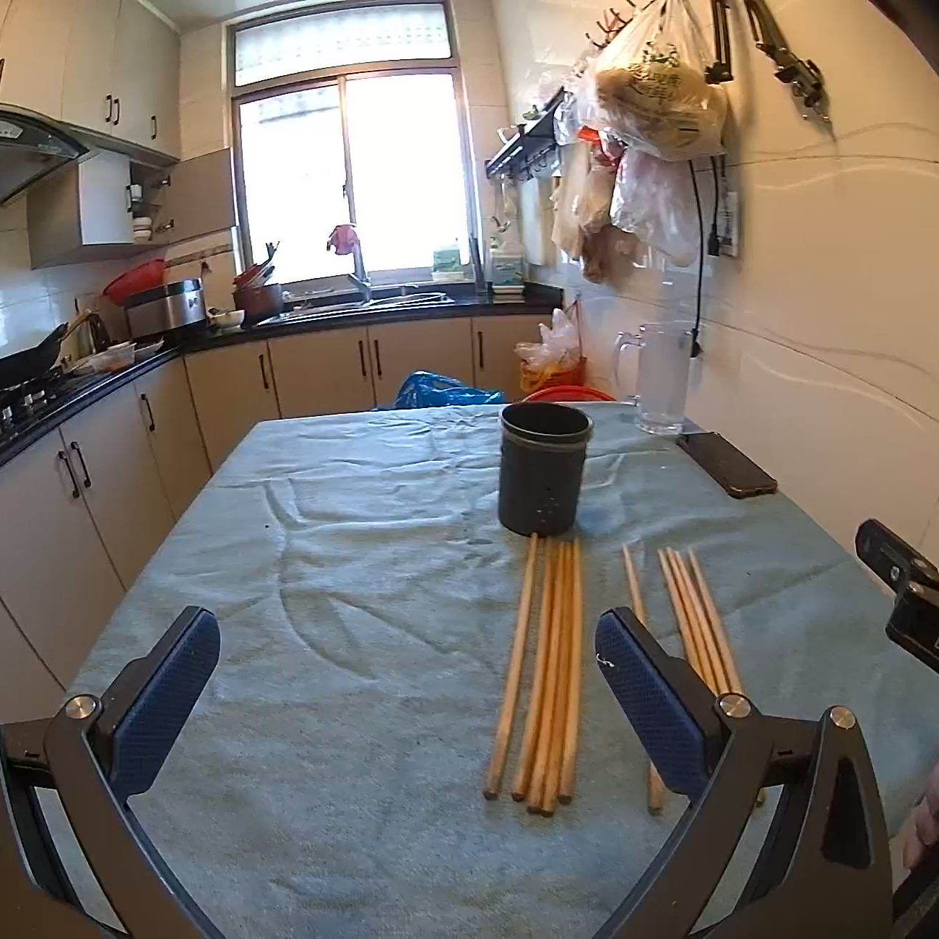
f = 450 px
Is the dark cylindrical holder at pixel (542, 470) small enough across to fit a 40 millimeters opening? No
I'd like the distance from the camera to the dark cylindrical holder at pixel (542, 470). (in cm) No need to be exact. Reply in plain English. The dark cylindrical holder at pixel (542, 470) sits 35 centimeters from the camera.
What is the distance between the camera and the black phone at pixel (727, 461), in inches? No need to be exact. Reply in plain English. The distance between the lens and the black phone at pixel (727, 461) is 18 inches.
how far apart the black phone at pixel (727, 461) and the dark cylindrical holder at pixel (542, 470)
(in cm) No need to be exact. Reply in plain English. Taking depth into account, the black phone at pixel (727, 461) and the dark cylindrical holder at pixel (542, 470) are 32 centimeters apart.
